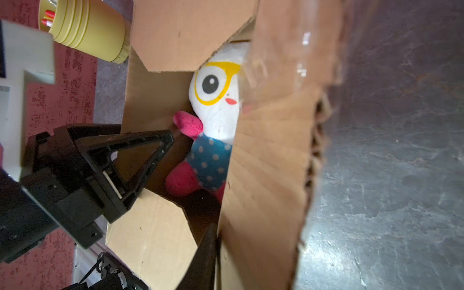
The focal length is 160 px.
Query: For a person standing where the camera is and facing the same way, which hand, right or left, is nearer to the yellow metal pen cup seen at 89,27?
Result: left
Query: With view-space z negative in front of the camera, would the yellow metal pen cup seen at 89,27 or the plush doll seen at 213,92 have a z of greater magnitude? Answer the plush doll seen at 213,92 or the yellow metal pen cup seen at 89,27.
Result: the yellow metal pen cup
Query: Applying a synthetic depth-of-field filter focused right near the lens, which would lose less detail, the yellow metal pen cup seen at 89,27 or the plush doll seen at 213,92?
Result: the plush doll
Query: If the gripper needs to reach the yellow metal pen cup seen at 89,27, does it go right or left from the camera's viewpoint?
Result: left
Query: If the gripper ignored the item closer to the image's top edge, which of the yellow metal pen cup seen at 89,27 or the plush doll seen at 213,92 would it pick?
Result: the plush doll
Query: If each object's y is its pixel distance from the top edge of the image, which is nearer zero, the plush doll seen at 213,92 or the yellow metal pen cup seen at 89,27?
Result: the yellow metal pen cup
